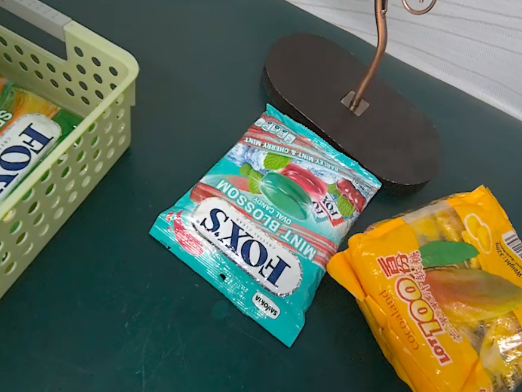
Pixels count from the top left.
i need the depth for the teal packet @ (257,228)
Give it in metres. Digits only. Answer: 0.335
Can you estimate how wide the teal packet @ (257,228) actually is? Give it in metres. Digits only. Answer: 0.125
